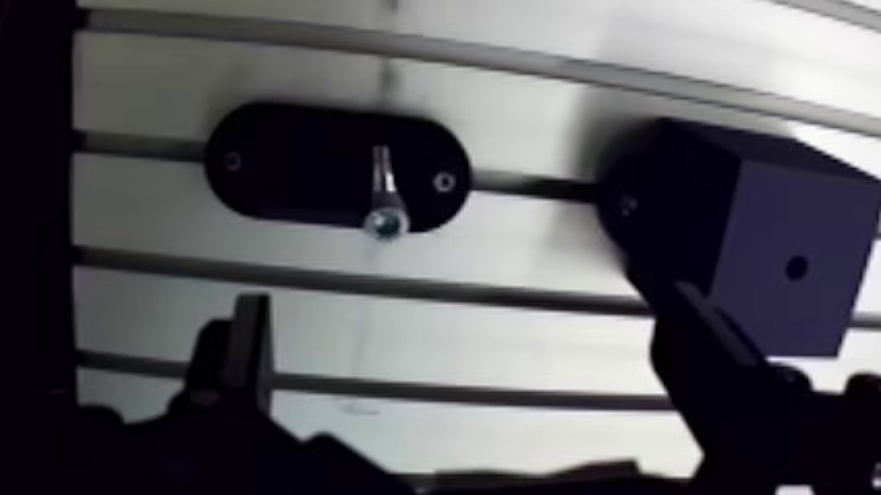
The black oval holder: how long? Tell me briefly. Somewhere around 10.6 centimeters.
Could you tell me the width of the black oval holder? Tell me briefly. Just about 4.5 centimeters.
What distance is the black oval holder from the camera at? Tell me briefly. Looks like 30.0 centimeters.
